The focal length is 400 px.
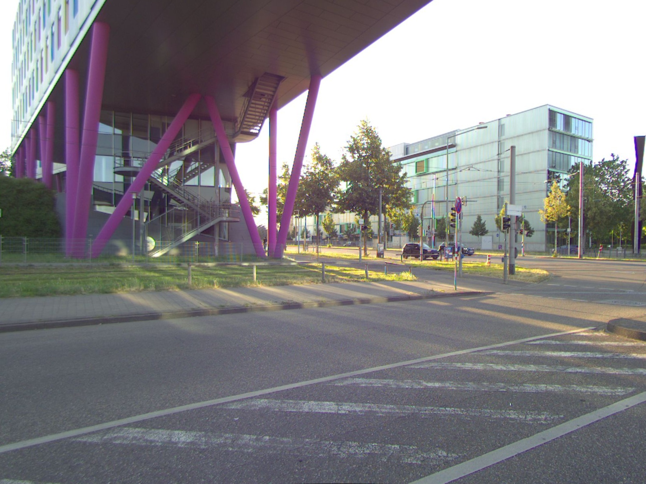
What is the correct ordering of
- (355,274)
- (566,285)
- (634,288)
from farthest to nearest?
(355,274) → (566,285) → (634,288)

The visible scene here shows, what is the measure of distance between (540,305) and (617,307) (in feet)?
5.94

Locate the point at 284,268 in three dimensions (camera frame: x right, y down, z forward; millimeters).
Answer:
(-1948, 1333, 20688)

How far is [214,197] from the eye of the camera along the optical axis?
33073 millimetres

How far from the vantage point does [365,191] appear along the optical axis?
38045 millimetres

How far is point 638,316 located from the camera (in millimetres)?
7605

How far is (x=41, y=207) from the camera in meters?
31.8

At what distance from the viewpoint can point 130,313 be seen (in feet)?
27.5

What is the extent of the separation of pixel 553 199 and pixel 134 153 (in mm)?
38433

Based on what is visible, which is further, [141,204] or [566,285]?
[141,204]

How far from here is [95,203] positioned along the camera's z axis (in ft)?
113

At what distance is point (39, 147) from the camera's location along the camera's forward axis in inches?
1407

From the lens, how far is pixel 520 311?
9.18 meters

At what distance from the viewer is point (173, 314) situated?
8.84 metres

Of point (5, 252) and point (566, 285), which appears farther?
point (5, 252)

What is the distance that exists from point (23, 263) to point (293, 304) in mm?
16316

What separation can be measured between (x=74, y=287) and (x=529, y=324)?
11.3 m

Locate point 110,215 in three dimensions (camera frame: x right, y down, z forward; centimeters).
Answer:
(-1431, -169, 2760)

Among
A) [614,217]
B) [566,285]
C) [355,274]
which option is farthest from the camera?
[614,217]

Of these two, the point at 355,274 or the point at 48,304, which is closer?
the point at 48,304

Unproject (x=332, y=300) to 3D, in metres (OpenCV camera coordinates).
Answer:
(0.27, 1.53, 10.77)

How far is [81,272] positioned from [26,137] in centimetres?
3707

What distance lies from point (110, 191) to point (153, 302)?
28.4 metres
